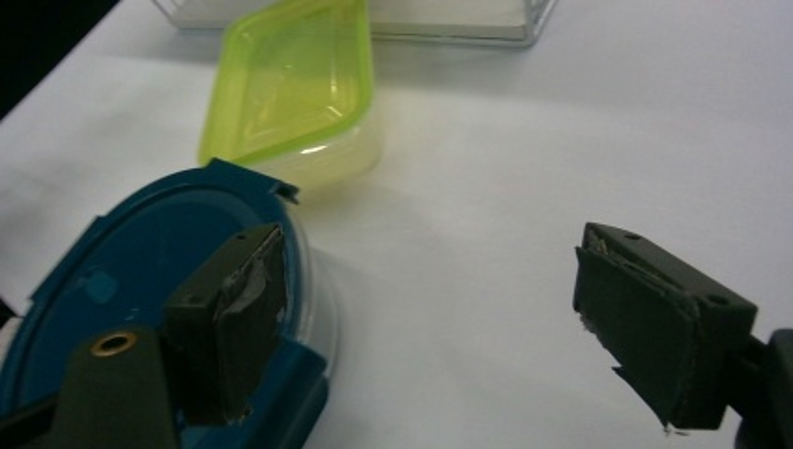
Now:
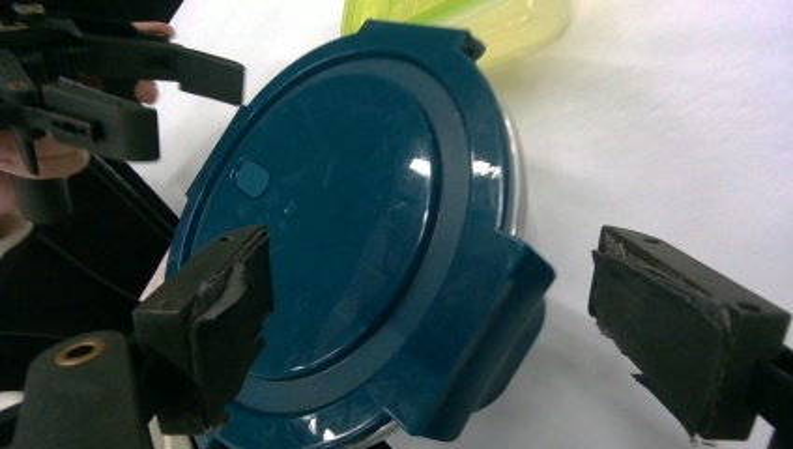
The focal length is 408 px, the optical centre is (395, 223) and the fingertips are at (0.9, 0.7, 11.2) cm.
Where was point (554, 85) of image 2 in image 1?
[367, 204]
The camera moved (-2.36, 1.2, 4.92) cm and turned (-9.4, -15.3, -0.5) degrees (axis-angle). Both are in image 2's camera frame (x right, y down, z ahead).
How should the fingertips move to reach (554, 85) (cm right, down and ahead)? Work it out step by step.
Same point in image 1: (367, 204)
Lens distortion: small
Without the rotation = (367, 204) rotated by (9.4, 15.3, 0.5) degrees = (478, 135)
Disparity in x = 478 - 554 = -76 px
Pixels from centre = 478 - 395 = 83 px
Depth = (focal length * move right - pixels from centre * move ahead) / disparity = (408 * (-2.36) - 83 * 4.92) / (-76) = (-962.88 - 408.36) / (-76) = -1371.24 / (-76) = 18.0 cm
Right of the camera = (x - centre x) * depth / focal length = (554 - 395) * 18.0 / 408 = 7.0 cm
Down from the camera = (y - centre y) * depth / focal length = (85 - 223) * 18.0 / 408 = -6.1 cm
From the fingertips = (right, down, depth) - fingertips = (7.0, -6.1, 18.0) - (0.9, 0.7, 11.2) = (6.1, -6.8, 6.8) cm
Would the fingertips close on that exact spot? no
